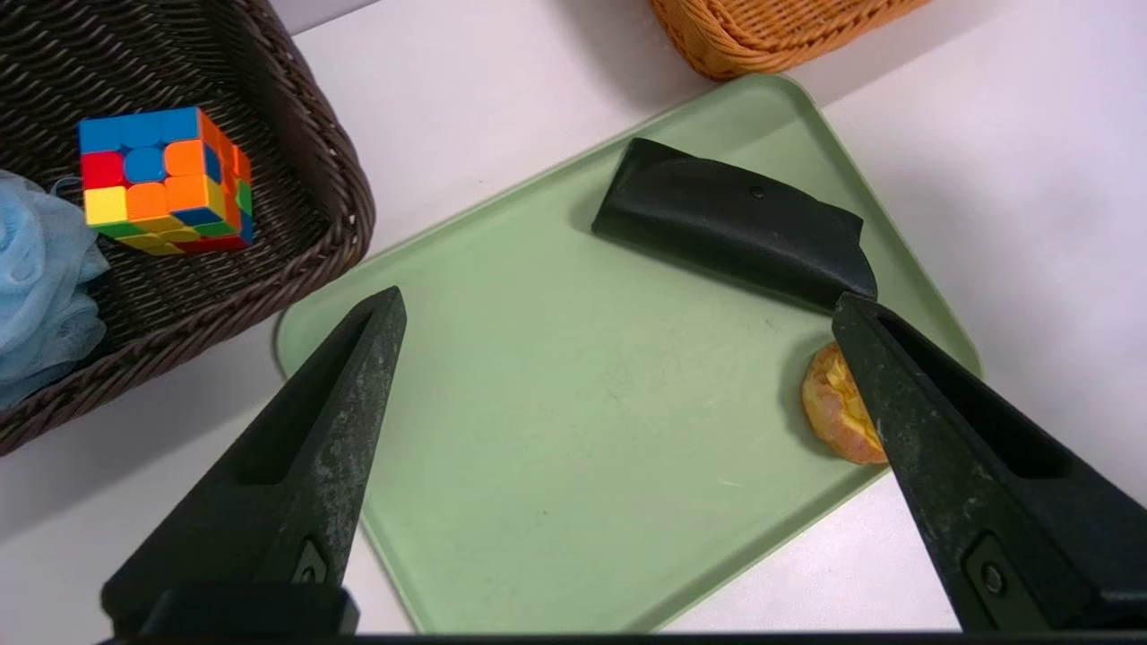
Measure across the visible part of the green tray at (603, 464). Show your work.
True size ≈ 27.3 cm
Opposite edges: (536, 178), (738, 572)
Apparent size = √((738 − 536)² + (572 − 178)²) = 443 px
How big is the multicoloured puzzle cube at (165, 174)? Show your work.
True size ≈ 7.5 cm
Opposite edges: (160, 111), (172, 254)
Apparent size = √((172 − 160)² + (254 − 111)²) = 144 px
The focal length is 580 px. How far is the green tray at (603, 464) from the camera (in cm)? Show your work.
Distance from the camera = focal length × true size ÷ apparent size = 580 × 27.3 ÷ 443 = 35.7 cm
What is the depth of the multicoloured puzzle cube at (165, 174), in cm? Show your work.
Distance from the camera = focal length × true size ÷ apparent size = 580 × 7.5 ÷ 144 = 30.2 cm
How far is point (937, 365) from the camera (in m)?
0.097
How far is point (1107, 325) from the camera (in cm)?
39.9
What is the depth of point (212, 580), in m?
0.062
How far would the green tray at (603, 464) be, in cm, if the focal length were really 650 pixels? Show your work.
Distance from the camera = focal length × true size ÷ apparent size = 650 × 27.3 ÷ 443 = 40.1 cm
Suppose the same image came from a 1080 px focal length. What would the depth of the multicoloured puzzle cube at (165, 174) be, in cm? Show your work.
Distance from the camera = focal length × true size ÷ apparent size = 1080 × 7.5 ÷ 144 = 56.2 cm
